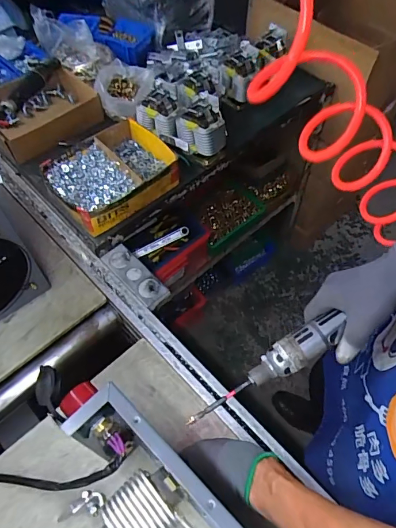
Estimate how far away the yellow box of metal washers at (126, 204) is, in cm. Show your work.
Opposite edges: (69, 212), (169, 147)
Physical size ≈ 25.4 cm
Apparent size = sqrt((169 - 69)^2 + (212 - 147)^2) = 119 px
Focal length ≈ 410 px
Distance from the camera = focal length * physical size / apparent size = 410 * 25.4 / 119 = 87.5 cm
